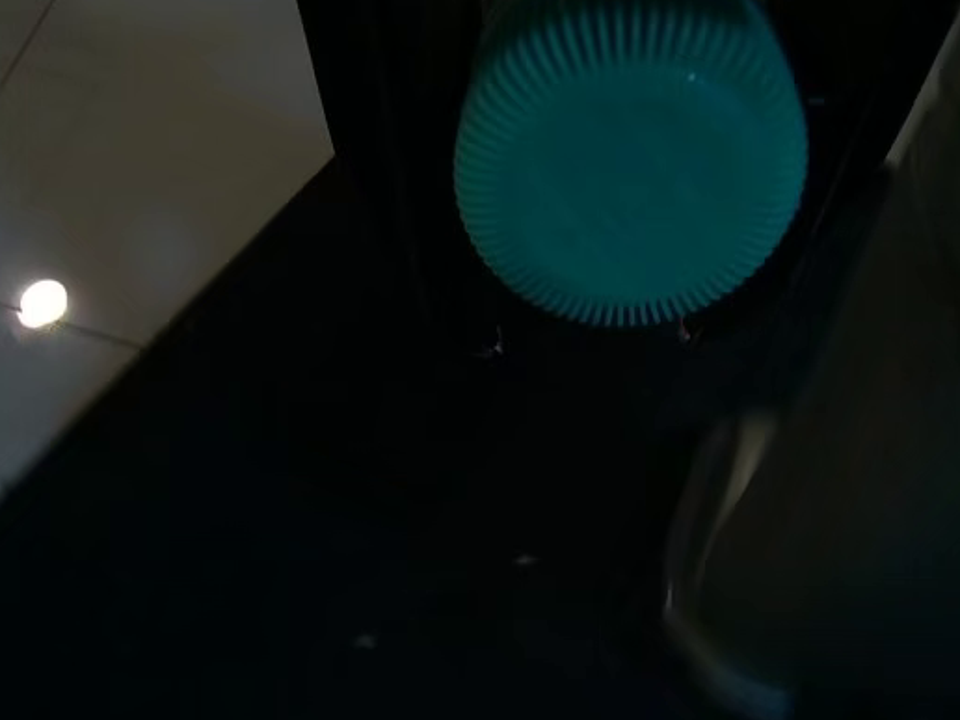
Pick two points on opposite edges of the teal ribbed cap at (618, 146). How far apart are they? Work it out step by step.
Physical span ≈ 3.2 cm
Opposite edges: (456, 146), (806, 146)
Span in pixels = 806 − 456 = 350 px
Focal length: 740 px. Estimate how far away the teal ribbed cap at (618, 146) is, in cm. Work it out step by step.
Distance = focal length × physical span / span in pixels = 740 × 3.2 / 350 = 6.8 cm
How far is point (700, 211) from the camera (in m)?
0.07
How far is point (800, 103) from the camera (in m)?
0.07
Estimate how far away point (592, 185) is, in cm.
6.8
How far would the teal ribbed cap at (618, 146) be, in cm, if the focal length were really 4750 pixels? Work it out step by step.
Distance = focal length × physical span / span in pixels = 4750 × 3.2 / 350 = 43.4 cm
